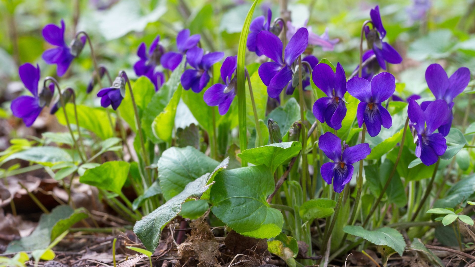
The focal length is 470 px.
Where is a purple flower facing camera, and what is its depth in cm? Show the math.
Pixel: (340, 159)
Edge pixels: (337, 192), (340, 139)
Apparent span = √((340 - 337)² + (192 - 139)²) = 53 px
True span ≈ 1.7 cm
Distance from the camera = focal length · true span / apparent span = 470 · 1.7 / 53 = 15.1 cm
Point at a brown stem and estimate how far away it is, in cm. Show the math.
Pixel: (390, 174)
Edge pixels: (364, 226), (408, 117)
Apparent span = √((408 - 364)² + (226 - 117)²) = 118 px
True span ≈ 4.4 cm
Distance from the camera = focal length · true span / apparent span = 470 · 4.4 / 118 = 17.5 cm
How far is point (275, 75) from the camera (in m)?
0.156
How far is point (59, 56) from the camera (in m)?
0.210
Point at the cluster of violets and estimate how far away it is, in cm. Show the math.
Pixel: (277, 82)
Edge pixels: (21, 65), (450, 102)
Apparent span = √((450 - 21)² + (102 - 65)²) = 431 px
True span ≈ 15.2 cm
Distance from the camera = focal length · true span / apparent span = 470 · 15.2 / 431 = 16.6 cm
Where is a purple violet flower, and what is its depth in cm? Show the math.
Pixel: (446, 89)
Edge pixels: (443, 68), (443, 135)
Apparent span = 135 - 68 = 67 px
True span ≈ 2.4 cm
Distance from the camera = focal length · true span / apparent span = 470 · 2.4 / 67 = 16.8 cm
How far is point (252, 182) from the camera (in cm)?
16.1
